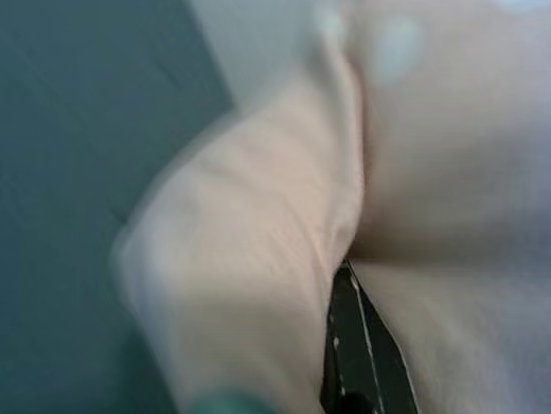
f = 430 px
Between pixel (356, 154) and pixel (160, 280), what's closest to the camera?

pixel (160, 280)

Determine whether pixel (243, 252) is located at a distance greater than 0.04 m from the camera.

yes

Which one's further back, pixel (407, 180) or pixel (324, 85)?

pixel (324, 85)

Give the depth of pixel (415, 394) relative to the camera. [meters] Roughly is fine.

0.07 m

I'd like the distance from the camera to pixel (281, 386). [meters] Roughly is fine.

0.06 m

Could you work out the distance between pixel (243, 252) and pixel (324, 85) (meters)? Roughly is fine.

0.06 m

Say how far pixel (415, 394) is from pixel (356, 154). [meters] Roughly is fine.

0.05 m

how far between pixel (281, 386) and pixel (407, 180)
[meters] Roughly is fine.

0.05 m

